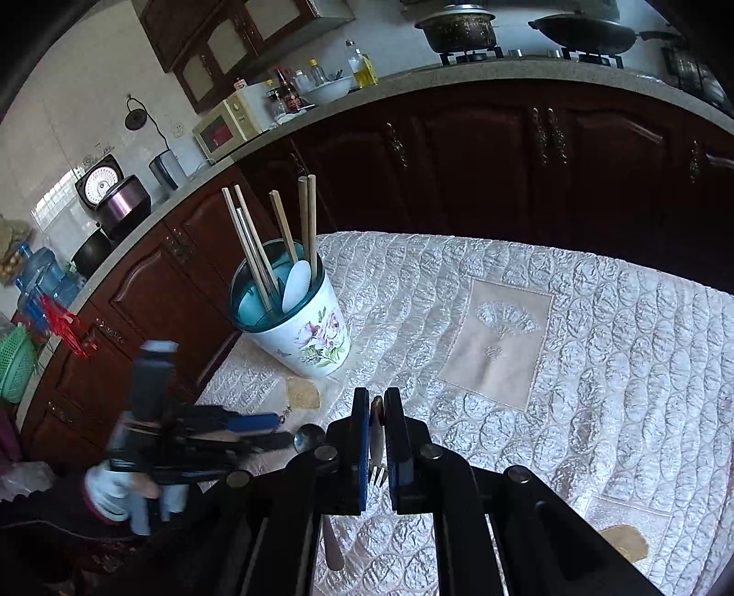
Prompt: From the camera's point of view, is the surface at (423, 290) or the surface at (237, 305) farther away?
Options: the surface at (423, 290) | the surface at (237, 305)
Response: the surface at (423, 290)

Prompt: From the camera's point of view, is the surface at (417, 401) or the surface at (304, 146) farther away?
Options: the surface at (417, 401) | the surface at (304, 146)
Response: the surface at (304, 146)

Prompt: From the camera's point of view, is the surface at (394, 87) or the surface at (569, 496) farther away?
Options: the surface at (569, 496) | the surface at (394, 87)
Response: the surface at (394, 87)

